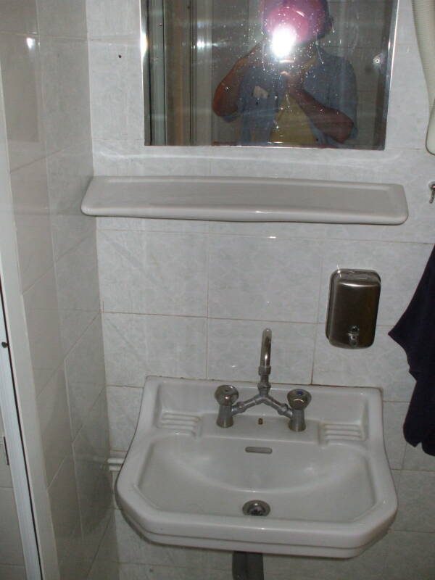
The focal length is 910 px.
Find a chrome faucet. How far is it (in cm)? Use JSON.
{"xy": [262, 395], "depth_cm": 189.1}
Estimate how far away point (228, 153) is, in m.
1.831
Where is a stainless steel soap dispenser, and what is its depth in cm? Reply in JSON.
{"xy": [353, 308], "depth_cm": 187.0}
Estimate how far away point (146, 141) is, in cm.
184.2
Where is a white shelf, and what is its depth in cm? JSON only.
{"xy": [244, 200], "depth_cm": 176.6}
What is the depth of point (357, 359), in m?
1.957
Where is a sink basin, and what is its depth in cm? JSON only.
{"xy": [258, 466], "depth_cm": 192.6}
